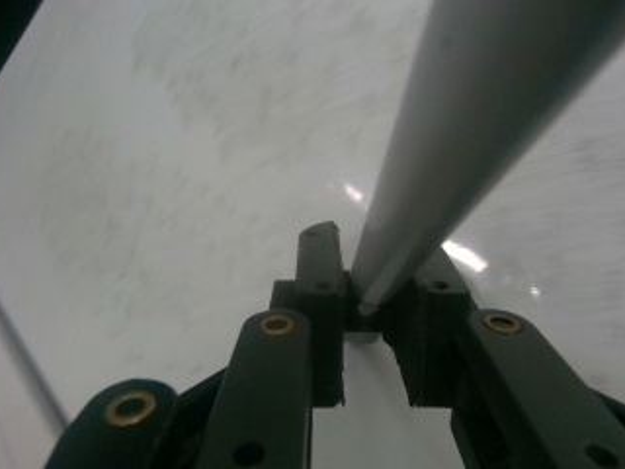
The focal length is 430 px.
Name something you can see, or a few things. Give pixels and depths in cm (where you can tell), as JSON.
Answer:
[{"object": "board", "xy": [137, 167], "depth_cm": 19.5}, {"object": "slim grey stick", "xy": [469, 118]}]

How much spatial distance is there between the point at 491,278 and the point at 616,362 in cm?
3.2

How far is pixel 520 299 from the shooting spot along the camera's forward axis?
105 mm

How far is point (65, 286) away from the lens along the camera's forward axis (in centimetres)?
19.6

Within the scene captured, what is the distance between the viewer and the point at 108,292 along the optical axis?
0.18m

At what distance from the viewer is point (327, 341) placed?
7.6 centimetres

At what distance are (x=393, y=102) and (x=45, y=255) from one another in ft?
0.59

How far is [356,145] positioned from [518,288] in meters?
0.07

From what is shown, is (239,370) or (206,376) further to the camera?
(206,376)

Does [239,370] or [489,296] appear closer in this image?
[239,370]

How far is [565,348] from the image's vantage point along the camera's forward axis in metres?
0.10

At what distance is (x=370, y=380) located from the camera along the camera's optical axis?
116mm

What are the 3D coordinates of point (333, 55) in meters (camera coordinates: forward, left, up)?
(0.157, -0.008, 0.066)

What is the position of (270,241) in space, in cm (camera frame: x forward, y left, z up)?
(14.7, 1.4, -0.2)

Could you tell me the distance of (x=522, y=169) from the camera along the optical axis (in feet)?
0.37

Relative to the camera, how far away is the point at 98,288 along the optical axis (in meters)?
0.18

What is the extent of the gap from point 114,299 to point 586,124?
0.18 metres

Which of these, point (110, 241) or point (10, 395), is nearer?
point (110, 241)
